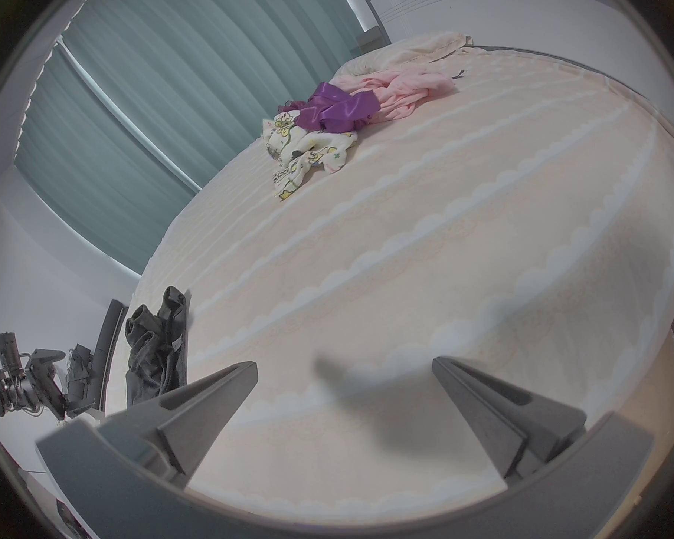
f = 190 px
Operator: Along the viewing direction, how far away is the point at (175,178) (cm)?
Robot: 124.0 cm.
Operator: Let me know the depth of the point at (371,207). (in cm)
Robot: 17.4 cm.
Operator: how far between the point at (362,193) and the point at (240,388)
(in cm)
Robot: 19.1 cm.
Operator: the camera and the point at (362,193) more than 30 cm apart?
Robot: No.
